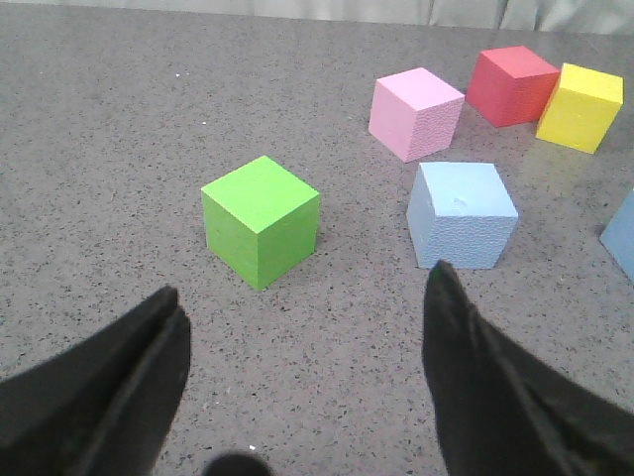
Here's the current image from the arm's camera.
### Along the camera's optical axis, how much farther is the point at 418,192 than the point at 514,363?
30.6 centimetres

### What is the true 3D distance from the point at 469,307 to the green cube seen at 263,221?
23.2 centimetres

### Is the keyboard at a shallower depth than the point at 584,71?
not visible

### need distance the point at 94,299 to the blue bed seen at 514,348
not visible

